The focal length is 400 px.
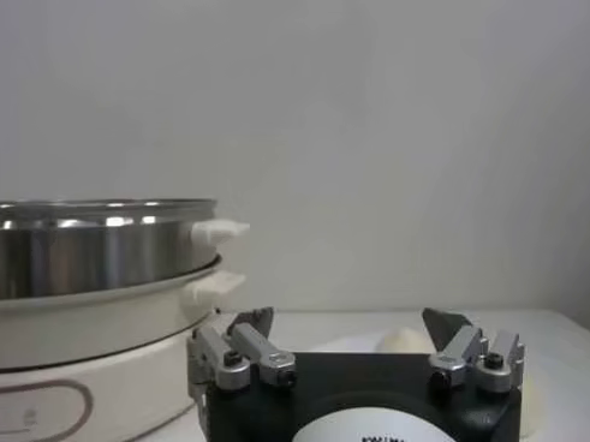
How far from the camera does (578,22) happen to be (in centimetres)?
62.6

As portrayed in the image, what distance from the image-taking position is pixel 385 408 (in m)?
0.127

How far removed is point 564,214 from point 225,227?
0.594 meters

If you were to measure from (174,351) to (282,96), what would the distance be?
0.462 meters

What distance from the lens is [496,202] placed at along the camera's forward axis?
677mm

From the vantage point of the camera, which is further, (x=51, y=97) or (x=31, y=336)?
(x=51, y=97)

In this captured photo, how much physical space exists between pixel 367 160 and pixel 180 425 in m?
0.490

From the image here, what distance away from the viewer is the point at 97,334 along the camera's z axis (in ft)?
1.162

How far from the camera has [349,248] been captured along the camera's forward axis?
0.718 meters

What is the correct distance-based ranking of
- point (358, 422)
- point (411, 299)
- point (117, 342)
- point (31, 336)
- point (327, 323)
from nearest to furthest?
point (358, 422) < point (31, 336) < point (117, 342) < point (327, 323) < point (411, 299)

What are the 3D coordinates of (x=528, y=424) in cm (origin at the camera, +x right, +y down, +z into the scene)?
(21.8, 19.1, 35.0)

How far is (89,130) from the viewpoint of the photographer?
74.2cm

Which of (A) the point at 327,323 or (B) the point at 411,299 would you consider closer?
(A) the point at 327,323

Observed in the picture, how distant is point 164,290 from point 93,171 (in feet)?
1.495

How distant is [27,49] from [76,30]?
0.096 m

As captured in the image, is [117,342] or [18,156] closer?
[117,342]

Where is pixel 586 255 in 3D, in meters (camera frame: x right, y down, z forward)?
(0.524, 0.061, 0.664)

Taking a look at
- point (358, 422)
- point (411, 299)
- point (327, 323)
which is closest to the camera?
point (358, 422)

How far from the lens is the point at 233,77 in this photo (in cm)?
70.0

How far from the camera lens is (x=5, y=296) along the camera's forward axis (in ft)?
1.042

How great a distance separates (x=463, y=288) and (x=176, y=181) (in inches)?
21.83

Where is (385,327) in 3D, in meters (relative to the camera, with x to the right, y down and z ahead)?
(0.144, 0.168, 0.619)

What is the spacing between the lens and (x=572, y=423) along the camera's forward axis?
0.348 meters
